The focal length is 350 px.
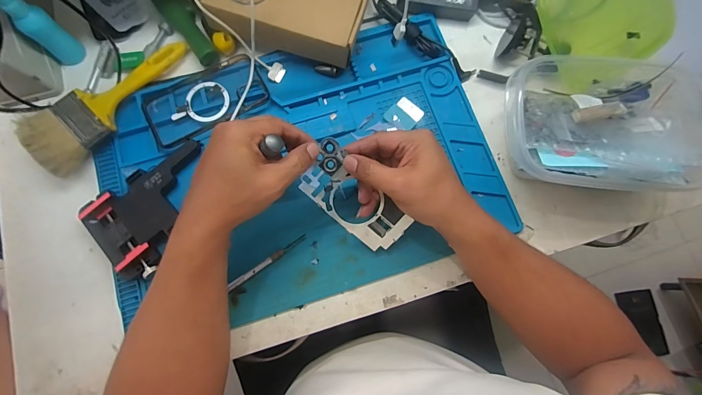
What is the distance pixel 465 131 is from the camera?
45.5 cm

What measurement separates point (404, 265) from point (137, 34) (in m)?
0.479

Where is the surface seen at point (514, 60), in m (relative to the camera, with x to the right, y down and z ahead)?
(0.221, -0.186, 0.474)

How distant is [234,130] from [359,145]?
0.127 metres

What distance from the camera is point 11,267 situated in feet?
1.378

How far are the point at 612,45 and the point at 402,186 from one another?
38.3 cm

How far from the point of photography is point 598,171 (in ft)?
1.199

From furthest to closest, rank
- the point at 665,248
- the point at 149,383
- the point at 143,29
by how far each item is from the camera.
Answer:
the point at 665,248
the point at 143,29
the point at 149,383

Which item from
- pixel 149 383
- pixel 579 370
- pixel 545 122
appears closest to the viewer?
pixel 149 383

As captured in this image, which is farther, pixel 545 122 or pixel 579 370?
pixel 545 122

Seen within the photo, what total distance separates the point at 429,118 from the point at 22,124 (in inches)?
19.66

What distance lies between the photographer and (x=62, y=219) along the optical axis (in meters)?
0.425

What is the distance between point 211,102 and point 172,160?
8.9 cm

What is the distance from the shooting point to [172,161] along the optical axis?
425 mm

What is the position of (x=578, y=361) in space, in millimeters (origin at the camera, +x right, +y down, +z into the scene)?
(227, 164, 348)

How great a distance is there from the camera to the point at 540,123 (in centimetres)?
40.4

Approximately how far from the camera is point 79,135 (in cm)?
41.7

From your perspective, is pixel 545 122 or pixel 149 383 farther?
pixel 545 122

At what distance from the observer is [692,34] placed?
51.5cm

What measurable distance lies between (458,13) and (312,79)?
0.745ft

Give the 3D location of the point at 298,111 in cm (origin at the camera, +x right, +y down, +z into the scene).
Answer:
(-6.9, -11.2, 45.6)

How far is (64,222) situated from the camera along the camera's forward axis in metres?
0.426

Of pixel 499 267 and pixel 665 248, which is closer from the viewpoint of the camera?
pixel 499 267
